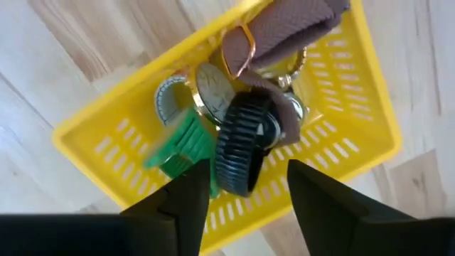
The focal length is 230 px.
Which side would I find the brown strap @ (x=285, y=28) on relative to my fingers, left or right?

Right

